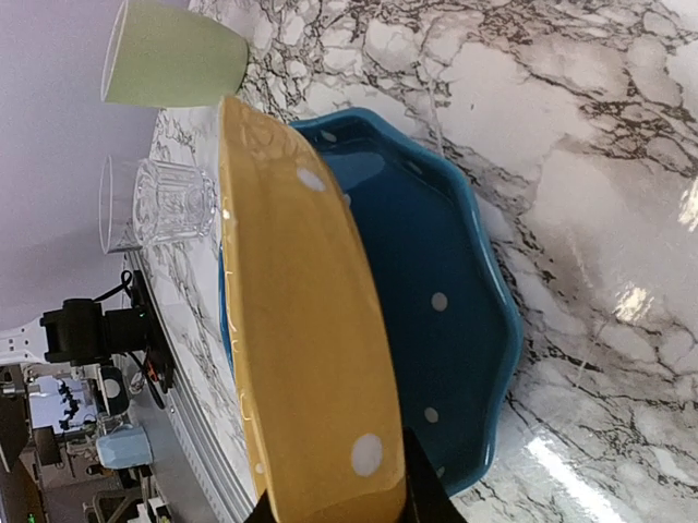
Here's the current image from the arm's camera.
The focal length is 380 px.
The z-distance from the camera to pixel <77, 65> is 38.9 cm.
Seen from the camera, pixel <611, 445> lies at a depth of 9.4 cm.
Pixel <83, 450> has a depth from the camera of 231.5 cm.
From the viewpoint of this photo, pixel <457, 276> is 12.9 cm away.
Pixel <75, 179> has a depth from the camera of 48.2 cm.
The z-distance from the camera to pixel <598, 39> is 9.0 cm.
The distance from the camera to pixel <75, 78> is 39.8 cm.
